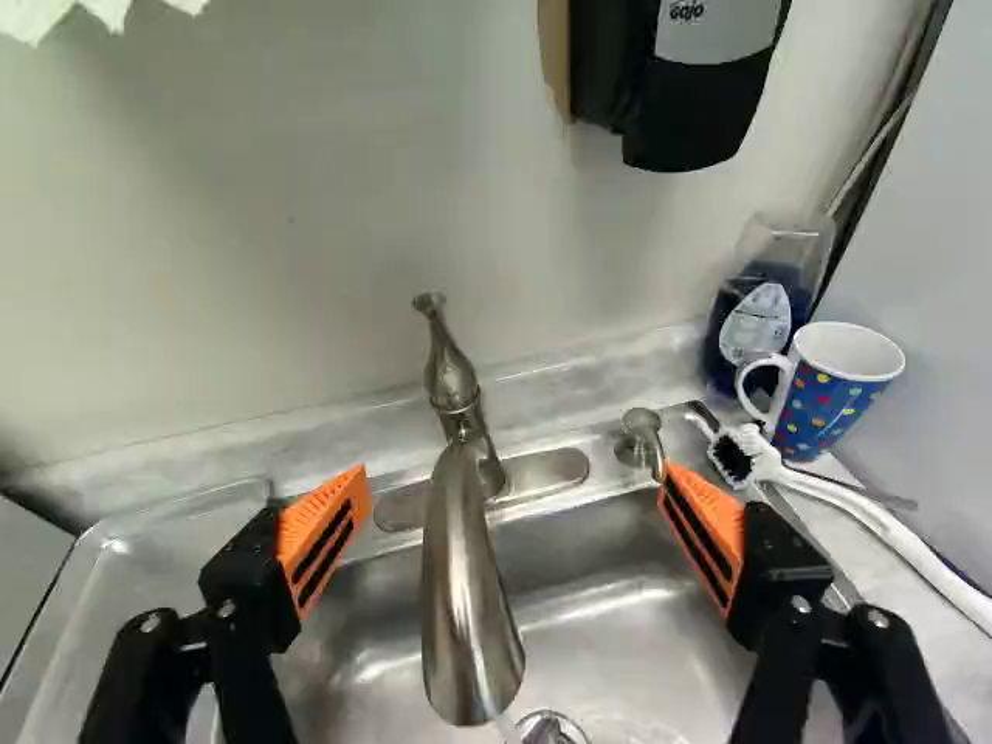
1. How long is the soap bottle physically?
8.0 inches.
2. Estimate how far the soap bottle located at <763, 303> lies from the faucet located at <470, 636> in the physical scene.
15.8 inches.
